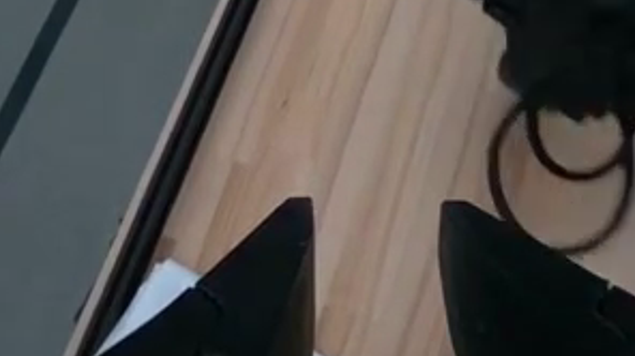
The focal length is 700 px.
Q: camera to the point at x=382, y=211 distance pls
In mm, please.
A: The point at x=382, y=211 sits about 553mm away.
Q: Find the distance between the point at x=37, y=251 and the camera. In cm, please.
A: Around 160cm.
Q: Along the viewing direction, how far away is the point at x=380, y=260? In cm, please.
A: The depth is 54cm.
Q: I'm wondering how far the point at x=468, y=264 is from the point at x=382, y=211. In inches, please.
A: My estimate is 18in.
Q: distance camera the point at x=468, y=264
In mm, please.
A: Somewhere near 91mm.
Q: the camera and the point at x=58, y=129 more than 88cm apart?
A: Yes.
